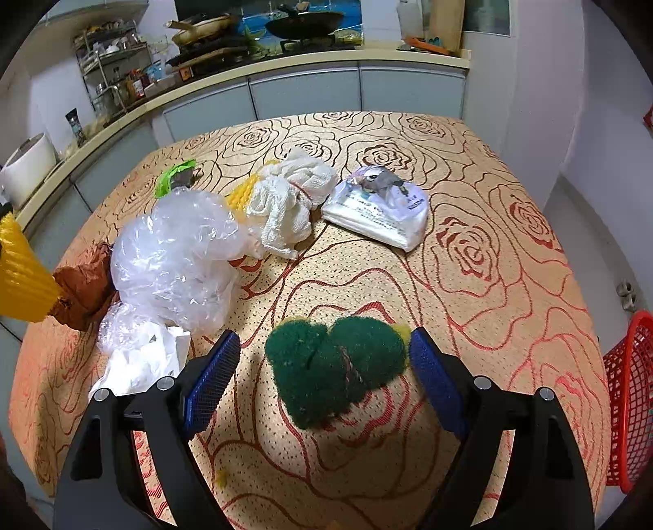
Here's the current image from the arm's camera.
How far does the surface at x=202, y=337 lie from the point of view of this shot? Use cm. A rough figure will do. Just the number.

14

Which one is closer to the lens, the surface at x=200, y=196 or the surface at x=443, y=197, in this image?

surface at x=200, y=196

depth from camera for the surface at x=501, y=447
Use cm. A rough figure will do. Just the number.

8

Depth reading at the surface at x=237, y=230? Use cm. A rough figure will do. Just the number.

12

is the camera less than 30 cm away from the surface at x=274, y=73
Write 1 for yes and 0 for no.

0

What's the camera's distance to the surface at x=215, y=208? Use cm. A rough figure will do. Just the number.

11

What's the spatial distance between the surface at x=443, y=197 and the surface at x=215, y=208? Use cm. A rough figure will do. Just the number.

19

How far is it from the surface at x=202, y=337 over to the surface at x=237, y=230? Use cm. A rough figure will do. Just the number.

8

